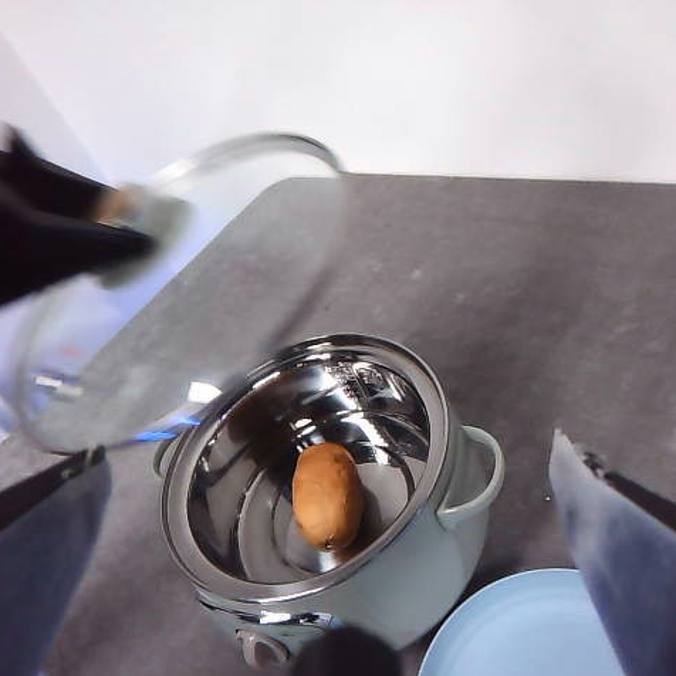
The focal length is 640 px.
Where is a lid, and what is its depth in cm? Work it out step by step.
Pixel: (84, 394)
Endpoints: (51, 450), (317, 144)
Span in the image = sqrt((317 - 51)**2 + (450 - 144)**2) = 405 px
True span ~ 24.3 cm
Depth = focal length * true span / span in the image = 640 * 24.3 / 405 = 38.4 cm
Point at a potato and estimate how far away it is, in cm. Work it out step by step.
Pixel: (327, 482)
Endpoints: (328, 443), (328, 550)
Span in the image = 550 - 443 = 107 px
True span ~ 8.3 cm
Depth = focal length * true span / span in the image = 640 * 8.3 / 107 = 49.6 cm
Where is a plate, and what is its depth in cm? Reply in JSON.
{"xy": [531, 625], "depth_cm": 46.6}
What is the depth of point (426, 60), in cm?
82.0
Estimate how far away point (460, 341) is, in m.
0.697
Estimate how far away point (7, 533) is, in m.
0.093
